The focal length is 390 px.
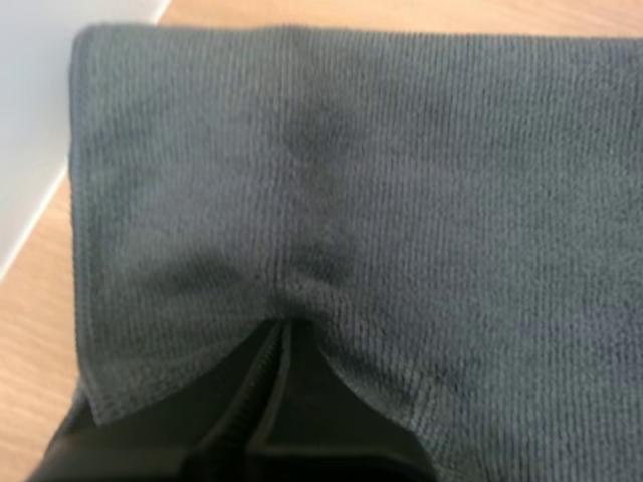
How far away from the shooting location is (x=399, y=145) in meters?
0.170

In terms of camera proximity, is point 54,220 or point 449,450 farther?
point 449,450

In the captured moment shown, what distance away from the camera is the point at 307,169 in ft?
0.539

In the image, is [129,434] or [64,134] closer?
[129,434]

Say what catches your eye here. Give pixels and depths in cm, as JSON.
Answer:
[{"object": "towel", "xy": [402, 181], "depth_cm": 16.7}]

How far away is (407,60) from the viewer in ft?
0.564

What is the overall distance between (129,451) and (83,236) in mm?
124

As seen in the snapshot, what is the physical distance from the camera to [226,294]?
0.156m

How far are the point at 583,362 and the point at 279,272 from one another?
127 millimetres

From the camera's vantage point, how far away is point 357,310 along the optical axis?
0.528 ft

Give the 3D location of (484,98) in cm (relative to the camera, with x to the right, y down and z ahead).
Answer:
(6.9, -6.1, 17.0)

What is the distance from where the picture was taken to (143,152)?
16.4cm

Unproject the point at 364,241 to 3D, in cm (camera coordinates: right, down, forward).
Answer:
(1.5, 0.1, 16.5)

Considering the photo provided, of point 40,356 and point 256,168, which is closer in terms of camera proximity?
point 40,356

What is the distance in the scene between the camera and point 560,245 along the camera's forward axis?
0.536 ft

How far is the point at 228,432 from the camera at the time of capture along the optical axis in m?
0.079

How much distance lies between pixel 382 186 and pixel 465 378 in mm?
86
